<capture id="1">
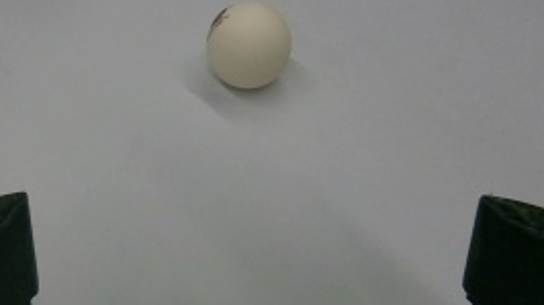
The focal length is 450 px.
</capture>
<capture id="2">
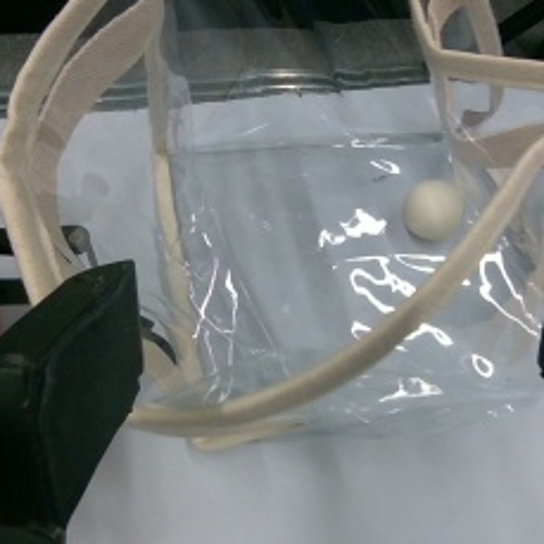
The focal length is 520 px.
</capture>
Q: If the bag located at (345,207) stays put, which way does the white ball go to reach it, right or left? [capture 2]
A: Left.
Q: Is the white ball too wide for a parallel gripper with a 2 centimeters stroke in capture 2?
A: Yes.
